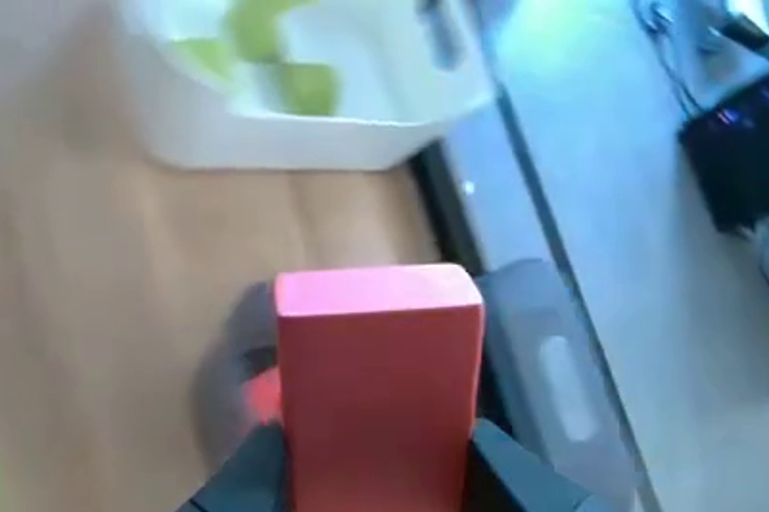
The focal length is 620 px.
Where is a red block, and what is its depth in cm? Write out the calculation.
Pixel: (380, 325)
Edge pixels: (287, 439), (471, 428)
Apparent span = sqrt((471 - 287)**2 + (439 - 428)**2) = 184 px
Real span ~ 2.8 cm
Depth = focal length * real span / apparent span = 620 * 2.8 / 184 = 9.4 cm
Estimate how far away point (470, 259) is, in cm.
42.4
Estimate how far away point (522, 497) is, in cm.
7.6
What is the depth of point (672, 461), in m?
1.87
